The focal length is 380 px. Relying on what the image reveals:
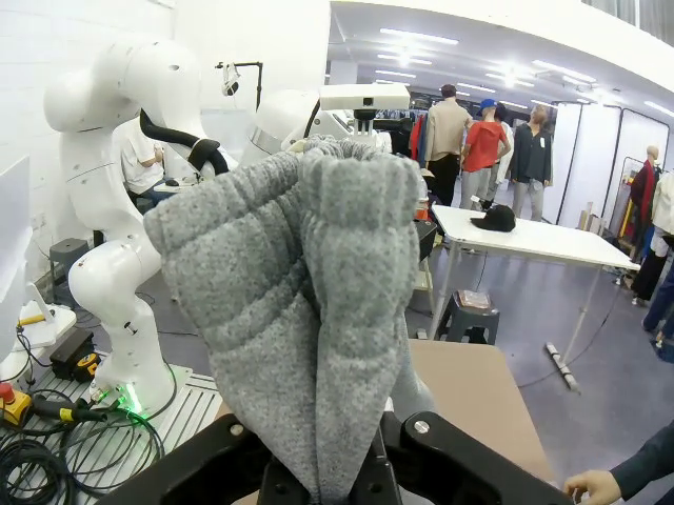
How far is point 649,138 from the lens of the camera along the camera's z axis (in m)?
3.439

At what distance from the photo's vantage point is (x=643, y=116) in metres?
3.493

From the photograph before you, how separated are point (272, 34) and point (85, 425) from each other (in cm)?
392.8

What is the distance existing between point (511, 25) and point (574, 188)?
2734 mm

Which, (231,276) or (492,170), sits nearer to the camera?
(231,276)

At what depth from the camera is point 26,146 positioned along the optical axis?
2.025m

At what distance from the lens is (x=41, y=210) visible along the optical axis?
2.299m

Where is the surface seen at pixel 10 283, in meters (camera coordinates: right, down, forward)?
(-0.742, 0.047, 0.636)

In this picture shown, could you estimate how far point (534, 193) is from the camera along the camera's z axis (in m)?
3.925

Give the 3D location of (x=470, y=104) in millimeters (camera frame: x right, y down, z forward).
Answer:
(2112, -2517, 5474)

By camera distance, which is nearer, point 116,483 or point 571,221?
point 116,483

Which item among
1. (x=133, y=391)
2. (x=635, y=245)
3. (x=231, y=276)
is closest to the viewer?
(x=231, y=276)

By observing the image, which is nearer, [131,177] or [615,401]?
[615,401]

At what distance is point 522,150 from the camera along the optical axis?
3.822 m

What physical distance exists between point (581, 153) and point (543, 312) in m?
3.328

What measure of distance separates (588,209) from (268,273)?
5.058m

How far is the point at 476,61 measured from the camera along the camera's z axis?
526.1cm

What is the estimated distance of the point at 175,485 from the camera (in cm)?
7.1

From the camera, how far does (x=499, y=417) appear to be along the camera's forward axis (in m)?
0.645

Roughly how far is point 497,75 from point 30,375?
261.21 inches

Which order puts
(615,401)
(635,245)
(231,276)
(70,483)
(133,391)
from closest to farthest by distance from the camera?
(231,276) → (70,483) → (133,391) → (615,401) → (635,245)

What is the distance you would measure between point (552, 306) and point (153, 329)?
3.141 meters

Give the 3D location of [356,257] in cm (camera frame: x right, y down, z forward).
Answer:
(0.3, -0.1, 6.8)
